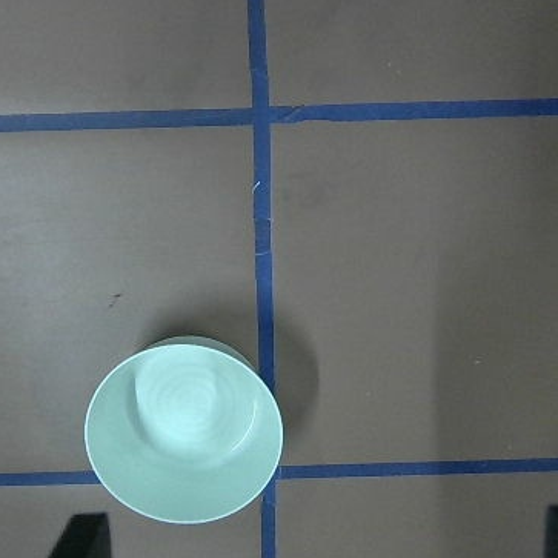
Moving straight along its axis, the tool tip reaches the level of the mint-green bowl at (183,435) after 30.8cm.
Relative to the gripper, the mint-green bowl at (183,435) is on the left.
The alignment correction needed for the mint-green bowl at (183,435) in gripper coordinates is 7.1cm to the left and 8.9cm down.
